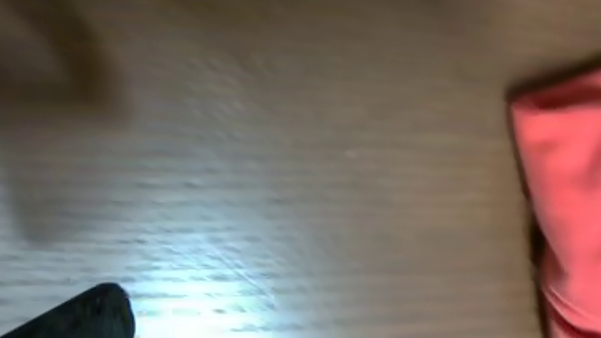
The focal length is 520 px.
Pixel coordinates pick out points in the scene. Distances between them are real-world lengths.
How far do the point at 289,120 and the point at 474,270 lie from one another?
0.093 m

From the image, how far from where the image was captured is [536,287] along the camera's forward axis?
0.202 m

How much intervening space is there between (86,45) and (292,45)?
0.052 m

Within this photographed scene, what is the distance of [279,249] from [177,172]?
0.039 metres

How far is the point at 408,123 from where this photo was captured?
0.165 meters

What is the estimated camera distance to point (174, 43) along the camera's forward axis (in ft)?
0.461

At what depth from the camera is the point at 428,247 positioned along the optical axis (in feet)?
0.595

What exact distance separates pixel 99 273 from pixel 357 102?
0.087 meters

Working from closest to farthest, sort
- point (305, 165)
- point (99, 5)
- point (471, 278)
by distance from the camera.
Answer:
point (99, 5) → point (305, 165) → point (471, 278)

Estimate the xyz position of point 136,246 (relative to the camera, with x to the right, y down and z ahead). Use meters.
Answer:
(-0.044, 0.021, 0.154)

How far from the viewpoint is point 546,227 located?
0.600 feet

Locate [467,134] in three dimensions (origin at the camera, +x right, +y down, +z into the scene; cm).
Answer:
(5.8, -1.2, 17.3)

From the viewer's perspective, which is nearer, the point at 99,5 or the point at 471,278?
the point at 99,5

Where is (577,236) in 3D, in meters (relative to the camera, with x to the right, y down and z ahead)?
(0.102, 0.025, 0.180)

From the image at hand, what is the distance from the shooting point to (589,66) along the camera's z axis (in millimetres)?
179

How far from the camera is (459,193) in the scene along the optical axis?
178 millimetres

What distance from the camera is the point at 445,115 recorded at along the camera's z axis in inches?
6.62

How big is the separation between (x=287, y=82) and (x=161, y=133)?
0.121 feet

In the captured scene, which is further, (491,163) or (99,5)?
(491,163)

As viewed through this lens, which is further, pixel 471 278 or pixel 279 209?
pixel 471 278

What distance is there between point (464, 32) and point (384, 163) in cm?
5.0

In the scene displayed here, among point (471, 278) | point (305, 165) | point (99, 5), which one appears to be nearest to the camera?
point (99, 5)

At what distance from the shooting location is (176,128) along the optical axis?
0.147 m
